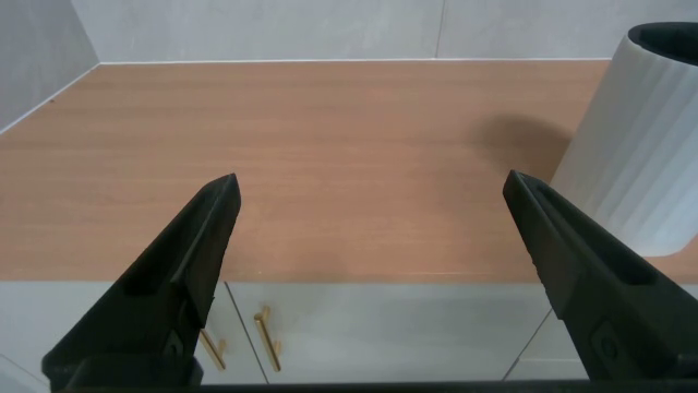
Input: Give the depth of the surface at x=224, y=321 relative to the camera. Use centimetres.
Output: 44.4 cm.
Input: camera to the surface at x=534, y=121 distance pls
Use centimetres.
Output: 60.5 cm.
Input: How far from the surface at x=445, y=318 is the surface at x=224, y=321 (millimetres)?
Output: 278 mm.
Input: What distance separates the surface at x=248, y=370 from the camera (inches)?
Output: 22.7 in.
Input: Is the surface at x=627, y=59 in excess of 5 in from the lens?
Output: Yes.
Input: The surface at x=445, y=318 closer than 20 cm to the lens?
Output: No.
